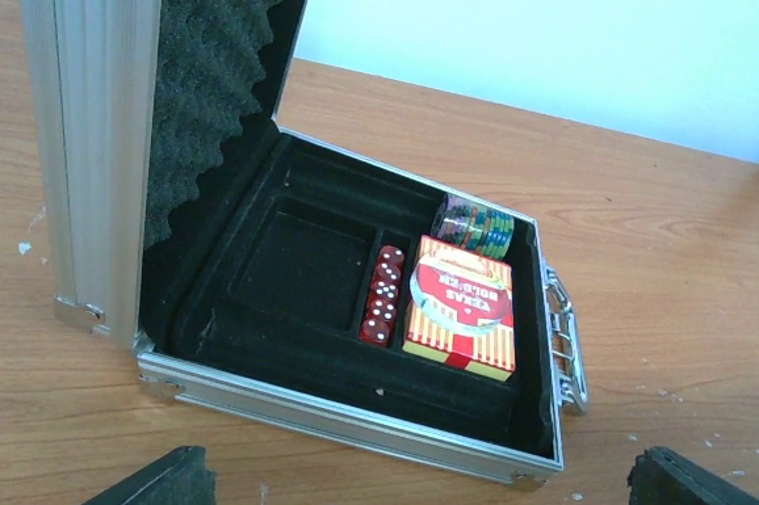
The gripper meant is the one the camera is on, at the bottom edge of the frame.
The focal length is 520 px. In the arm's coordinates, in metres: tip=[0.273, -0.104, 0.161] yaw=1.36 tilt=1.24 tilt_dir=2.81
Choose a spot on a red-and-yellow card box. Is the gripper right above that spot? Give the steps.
Red-and-yellow card box: at (460, 322)
Going straight down, the gripper lands: below the picture
Error right in the picture ≈ 0.064 m
Error up in the picture ≈ 0.155 m
Picture right, in the arm's axes = (cos(yaw), sin(yaw)) = (cos(1.36), sin(1.36)) = (0.209, 0.978)
Picture up, in the arm's axes = (-sin(yaw), cos(yaw)) = (-0.978, 0.209)
Move = error right × picture right + error up × picture up = 0.064 × (0.209, 0.978) + 0.155 × (-0.978, 0.209) = (-0.138, 0.095) m
Target = tip + move = (0.273, -0.104) + (-0.138, 0.095) = (0.135, -0.009) m
Length of the move = √((-0.138)² + 0.095²) = 0.168 m
Lined up (within 0.02 m)? 0.168 ≥ 0.02, so no
